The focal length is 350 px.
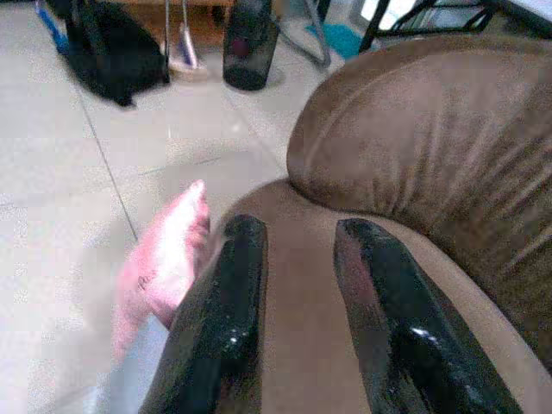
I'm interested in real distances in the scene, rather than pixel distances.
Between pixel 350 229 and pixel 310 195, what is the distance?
567mm

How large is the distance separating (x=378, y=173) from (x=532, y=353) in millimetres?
386

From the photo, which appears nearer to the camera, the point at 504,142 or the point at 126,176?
the point at 504,142

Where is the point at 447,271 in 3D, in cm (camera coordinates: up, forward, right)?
(-12.0, 63.3, 31.0)

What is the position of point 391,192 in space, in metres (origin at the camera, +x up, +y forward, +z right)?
(0.023, 0.643, 0.211)

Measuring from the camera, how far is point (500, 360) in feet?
1.769

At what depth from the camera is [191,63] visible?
1.414 meters

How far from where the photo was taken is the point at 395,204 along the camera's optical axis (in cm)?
66.2

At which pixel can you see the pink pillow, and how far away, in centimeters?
[163, 263], 56.3 centimeters

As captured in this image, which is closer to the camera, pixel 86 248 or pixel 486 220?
pixel 486 220

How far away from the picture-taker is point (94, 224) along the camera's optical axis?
95.8 cm

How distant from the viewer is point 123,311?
0.646 metres

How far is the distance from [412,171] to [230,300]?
1.997 ft

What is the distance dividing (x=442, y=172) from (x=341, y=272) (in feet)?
1.898

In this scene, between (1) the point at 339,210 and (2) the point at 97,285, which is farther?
(2) the point at 97,285

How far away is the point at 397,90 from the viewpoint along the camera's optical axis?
0.552m

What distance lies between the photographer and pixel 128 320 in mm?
631

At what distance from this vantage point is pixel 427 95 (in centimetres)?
55.6
